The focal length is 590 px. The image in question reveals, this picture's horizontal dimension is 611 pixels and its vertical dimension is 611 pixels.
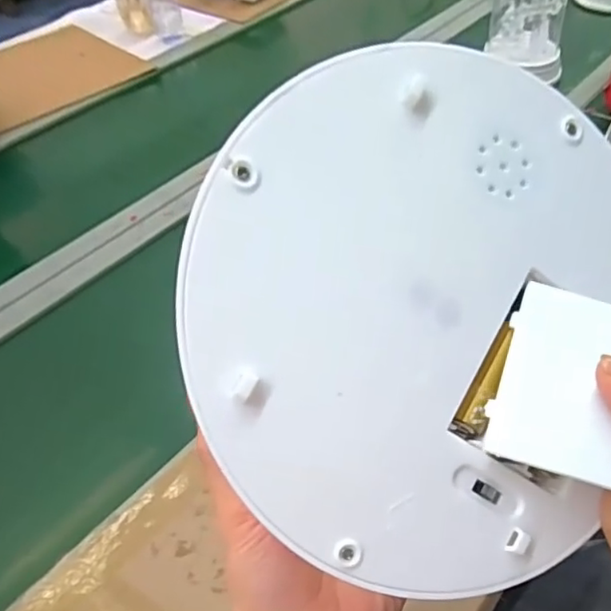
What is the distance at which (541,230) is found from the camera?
0.182m

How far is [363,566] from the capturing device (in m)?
0.153

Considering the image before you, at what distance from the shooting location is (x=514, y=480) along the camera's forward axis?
16.8cm

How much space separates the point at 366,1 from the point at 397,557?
8.116 ft

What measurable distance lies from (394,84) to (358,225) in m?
0.038

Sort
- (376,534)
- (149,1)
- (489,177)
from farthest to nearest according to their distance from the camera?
(149,1) → (489,177) → (376,534)

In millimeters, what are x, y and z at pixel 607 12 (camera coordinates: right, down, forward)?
(717, -652, 1475)

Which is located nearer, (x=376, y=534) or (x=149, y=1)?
(x=376, y=534)

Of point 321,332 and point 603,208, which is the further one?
point 603,208

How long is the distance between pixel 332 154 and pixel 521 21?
115.7cm

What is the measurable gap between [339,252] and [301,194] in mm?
17

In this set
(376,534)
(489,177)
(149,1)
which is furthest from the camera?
(149,1)

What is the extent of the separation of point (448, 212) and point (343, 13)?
2360mm

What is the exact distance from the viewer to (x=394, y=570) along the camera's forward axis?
15.5 centimetres

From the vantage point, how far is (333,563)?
0.497 feet

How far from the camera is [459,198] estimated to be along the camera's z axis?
177 millimetres

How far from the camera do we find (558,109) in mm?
189

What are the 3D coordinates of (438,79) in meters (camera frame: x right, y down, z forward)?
(0.039, -0.059, 0.179)

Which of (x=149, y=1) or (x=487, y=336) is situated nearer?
(x=487, y=336)

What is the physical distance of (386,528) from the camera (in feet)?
0.513

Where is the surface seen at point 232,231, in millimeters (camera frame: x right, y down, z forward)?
(-16, -16, 162)

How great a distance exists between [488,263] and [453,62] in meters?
0.054

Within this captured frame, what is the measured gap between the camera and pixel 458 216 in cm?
17.6
